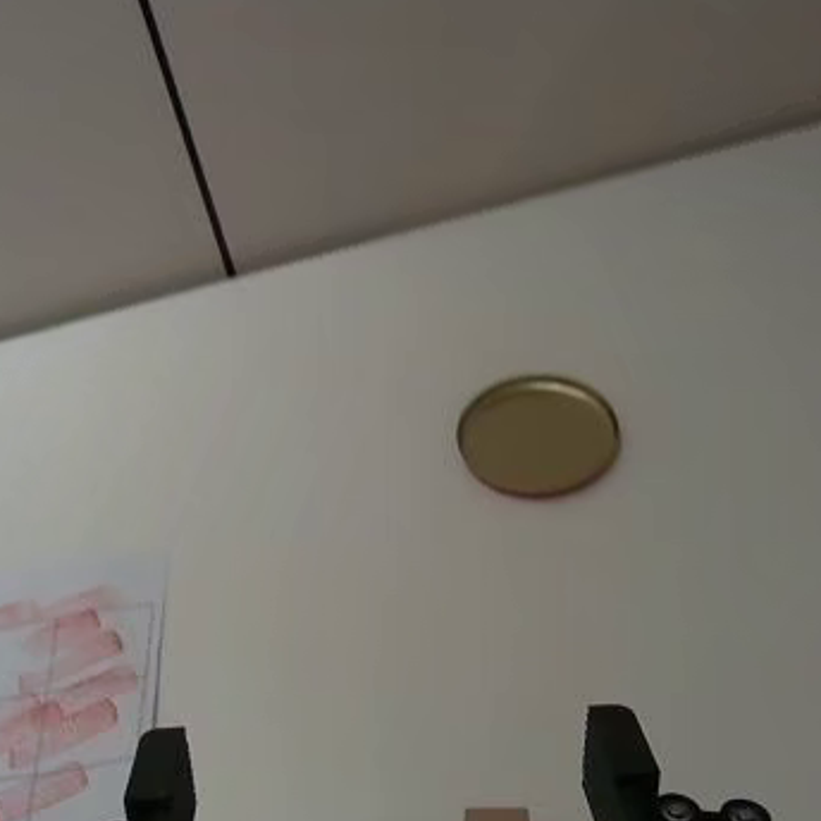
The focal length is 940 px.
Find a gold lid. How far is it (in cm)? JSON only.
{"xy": [538, 433], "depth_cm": 38.9}
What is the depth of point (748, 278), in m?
0.430
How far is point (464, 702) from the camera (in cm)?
32.3
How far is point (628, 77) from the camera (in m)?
0.462
